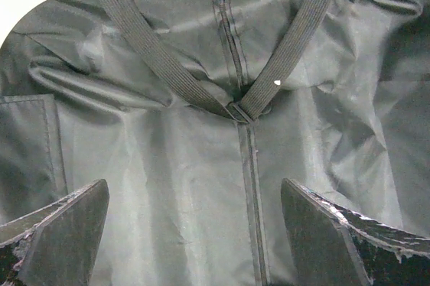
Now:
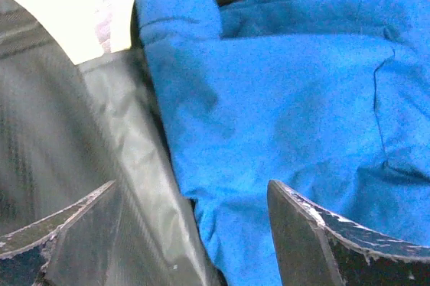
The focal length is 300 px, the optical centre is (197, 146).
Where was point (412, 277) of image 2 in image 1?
on the gripper
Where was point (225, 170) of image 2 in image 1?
hidden
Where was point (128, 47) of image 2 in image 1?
out of view
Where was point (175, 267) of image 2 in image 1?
out of view
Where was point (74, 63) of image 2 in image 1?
out of view
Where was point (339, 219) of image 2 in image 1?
on the gripper
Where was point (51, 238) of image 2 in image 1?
on the gripper
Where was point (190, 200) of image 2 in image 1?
hidden
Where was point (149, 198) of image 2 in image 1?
out of view
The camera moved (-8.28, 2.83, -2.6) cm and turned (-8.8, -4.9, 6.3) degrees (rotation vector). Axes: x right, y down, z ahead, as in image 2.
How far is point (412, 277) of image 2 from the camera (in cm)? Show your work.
Match in image 1: it moves with the camera, so can't triangulate
Depth: about 4.7 cm
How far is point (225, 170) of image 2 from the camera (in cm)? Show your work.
Match in image 1: hidden, so can't triangulate
Depth: about 26.9 cm
